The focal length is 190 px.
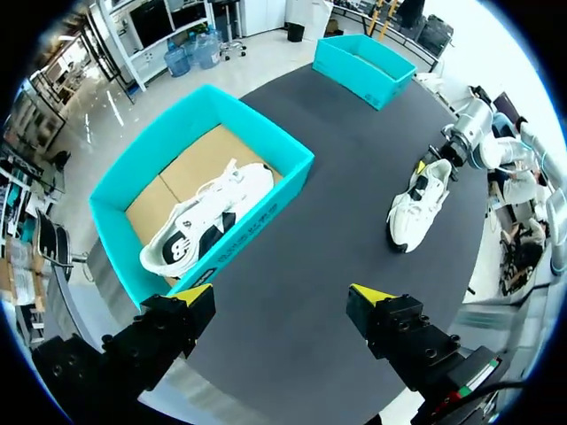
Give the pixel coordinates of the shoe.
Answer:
(412,208)

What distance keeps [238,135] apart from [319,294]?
1.340ft

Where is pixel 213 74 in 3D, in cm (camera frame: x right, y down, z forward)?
(-75.9, -157.9, 153.5)

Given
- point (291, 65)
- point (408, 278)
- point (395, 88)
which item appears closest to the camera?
point (408, 278)

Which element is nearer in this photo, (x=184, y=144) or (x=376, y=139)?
(x=184, y=144)

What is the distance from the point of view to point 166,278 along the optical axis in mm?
341

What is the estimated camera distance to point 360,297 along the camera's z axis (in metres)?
0.096

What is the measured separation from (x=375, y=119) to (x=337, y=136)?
0.598 feet

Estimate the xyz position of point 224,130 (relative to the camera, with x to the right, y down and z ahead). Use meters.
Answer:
(-0.150, -0.224, 0.435)

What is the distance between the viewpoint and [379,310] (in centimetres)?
7.3

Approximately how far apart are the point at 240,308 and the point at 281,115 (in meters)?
0.487

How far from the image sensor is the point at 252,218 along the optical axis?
0.847ft

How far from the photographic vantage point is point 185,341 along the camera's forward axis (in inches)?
2.68

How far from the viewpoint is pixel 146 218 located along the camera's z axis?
0.367m

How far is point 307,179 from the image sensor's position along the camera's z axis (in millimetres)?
418

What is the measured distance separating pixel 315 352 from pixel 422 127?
2.693ft

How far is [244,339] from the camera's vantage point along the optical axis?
0.325 m

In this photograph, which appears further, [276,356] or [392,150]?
[392,150]
